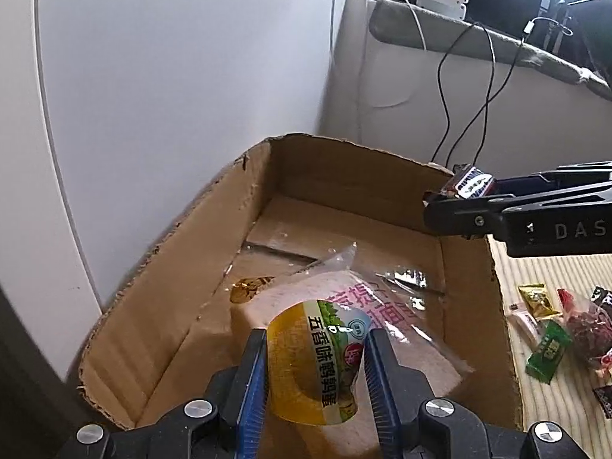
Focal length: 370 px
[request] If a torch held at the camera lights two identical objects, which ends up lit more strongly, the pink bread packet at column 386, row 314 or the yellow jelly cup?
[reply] The yellow jelly cup.
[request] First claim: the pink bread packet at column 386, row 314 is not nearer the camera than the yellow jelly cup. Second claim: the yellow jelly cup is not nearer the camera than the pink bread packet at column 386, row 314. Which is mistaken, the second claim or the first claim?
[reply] The second claim.
